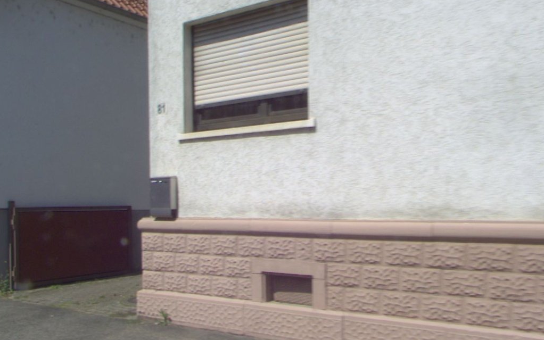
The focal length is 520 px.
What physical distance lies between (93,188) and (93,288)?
2103 millimetres

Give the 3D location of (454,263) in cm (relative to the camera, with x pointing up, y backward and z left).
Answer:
(-78, -446, -159)

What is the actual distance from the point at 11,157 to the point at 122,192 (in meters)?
2.33

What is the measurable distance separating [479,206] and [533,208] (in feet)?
1.39

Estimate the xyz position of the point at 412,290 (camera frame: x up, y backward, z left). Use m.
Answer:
(-1.05, -4.66, -1.28)

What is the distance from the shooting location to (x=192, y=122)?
646cm

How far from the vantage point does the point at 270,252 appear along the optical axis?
5.56 meters

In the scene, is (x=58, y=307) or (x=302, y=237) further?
(x=58, y=307)

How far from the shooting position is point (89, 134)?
10.3 meters

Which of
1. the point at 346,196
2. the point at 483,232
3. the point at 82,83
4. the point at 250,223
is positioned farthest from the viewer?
the point at 82,83

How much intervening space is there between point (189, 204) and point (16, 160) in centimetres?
447

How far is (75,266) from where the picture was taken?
384 inches

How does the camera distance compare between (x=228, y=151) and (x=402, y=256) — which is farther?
(x=228, y=151)

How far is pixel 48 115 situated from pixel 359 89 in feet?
21.9

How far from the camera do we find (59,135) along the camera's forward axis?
9836 millimetres

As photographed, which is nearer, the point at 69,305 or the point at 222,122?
the point at 222,122

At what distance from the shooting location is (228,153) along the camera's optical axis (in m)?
6.00

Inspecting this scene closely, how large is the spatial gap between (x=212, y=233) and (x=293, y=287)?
114cm

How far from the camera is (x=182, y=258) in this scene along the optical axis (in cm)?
626

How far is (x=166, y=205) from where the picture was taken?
6.29 metres

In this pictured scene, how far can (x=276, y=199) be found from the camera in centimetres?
561

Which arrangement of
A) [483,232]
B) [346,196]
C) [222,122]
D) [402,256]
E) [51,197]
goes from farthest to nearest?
[51,197] → [222,122] → [346,196] → [402,256] → [483,232]

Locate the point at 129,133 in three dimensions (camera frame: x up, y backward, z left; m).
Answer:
(0.73, -11.08, 2.97)
